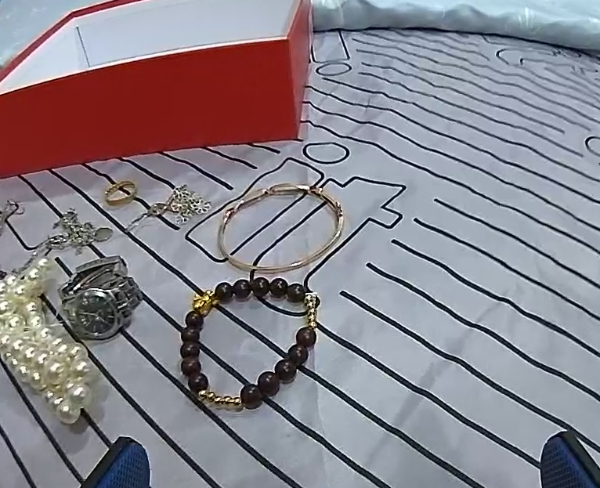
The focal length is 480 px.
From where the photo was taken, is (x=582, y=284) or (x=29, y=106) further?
(x=29, y=106)

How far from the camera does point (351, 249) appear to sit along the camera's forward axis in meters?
0.22

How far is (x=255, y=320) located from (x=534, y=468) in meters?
0.12

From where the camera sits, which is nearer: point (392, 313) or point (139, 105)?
point (392, 313)

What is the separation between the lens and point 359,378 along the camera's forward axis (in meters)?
0.18

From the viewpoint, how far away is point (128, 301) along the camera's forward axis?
207 mm

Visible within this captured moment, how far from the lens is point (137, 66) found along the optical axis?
25.4cm

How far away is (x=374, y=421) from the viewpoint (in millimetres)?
163

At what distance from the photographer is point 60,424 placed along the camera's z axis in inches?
6.86

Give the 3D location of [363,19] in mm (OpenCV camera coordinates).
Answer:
(52, -203, 400)

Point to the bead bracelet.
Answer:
[249,341]

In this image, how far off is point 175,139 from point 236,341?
152mm

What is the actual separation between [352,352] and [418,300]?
0.122 ft

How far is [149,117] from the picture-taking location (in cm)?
27.9

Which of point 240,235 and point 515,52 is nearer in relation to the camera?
point 240,235

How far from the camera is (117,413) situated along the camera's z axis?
6.92 inches

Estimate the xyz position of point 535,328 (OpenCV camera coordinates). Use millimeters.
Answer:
(96, 33, 180)

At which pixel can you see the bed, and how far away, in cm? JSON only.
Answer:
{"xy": [500, 282], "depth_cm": 19.8}

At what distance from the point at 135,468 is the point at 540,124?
299 millimetres
